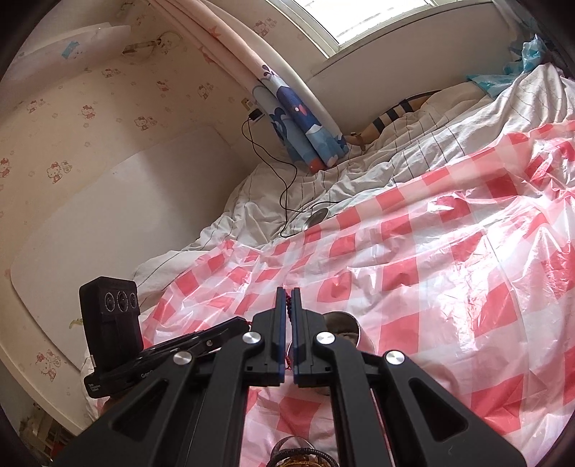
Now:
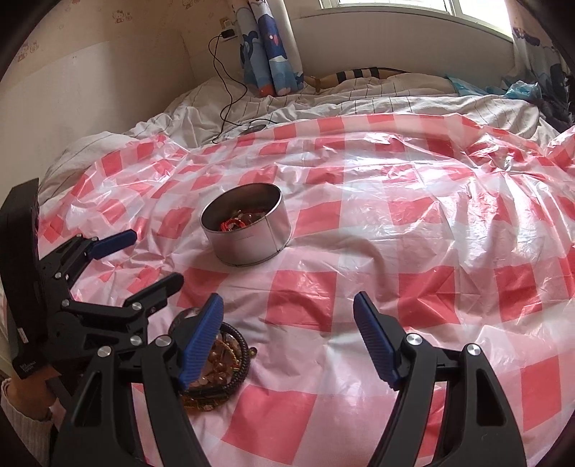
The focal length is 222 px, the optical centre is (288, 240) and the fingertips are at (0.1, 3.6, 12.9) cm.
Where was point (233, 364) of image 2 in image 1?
out of view
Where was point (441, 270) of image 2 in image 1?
[511, 381]
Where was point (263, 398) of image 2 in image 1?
out of view
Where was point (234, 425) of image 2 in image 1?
out of view
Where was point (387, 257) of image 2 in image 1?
[461, 380]
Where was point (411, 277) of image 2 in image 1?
[482, 394]
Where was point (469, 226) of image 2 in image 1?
[544, 309]
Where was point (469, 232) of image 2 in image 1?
[543, 318]
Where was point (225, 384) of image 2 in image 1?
out of view
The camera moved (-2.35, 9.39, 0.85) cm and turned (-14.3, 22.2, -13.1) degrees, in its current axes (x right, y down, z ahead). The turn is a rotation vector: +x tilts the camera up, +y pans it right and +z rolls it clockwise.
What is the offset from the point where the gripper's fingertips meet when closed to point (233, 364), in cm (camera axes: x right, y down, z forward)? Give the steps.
In image 1: out of view, so can't triangulate
Estimated depth ≈ 15.2 cm
Right of the camera ≈ -4.4 cm
Down from the camera ≈ 9.8 cm
Offset = (right, down, depth) − fingertips = (-4.4, 9.8, 15.2) − (0.1, 3.6, 12.9) = (-4.5, 6.2, 2.3) cm
Between the fingers? no
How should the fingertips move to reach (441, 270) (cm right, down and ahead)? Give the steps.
In image 1: (511, 381)
Lens distortion: too large to triangulate
Estimated depth ≈ 15.8 cm
Right of the camera ≈ 13.2 cm
Down from the camera ≈ 2.6 cm
Offset = (right, down, depth) − fingertips = (13.2, 2.6, 15.8) − (0.1, 3.6, 12.9) = (13.1, -1.0, 2.9) cm
Between the fingers? no
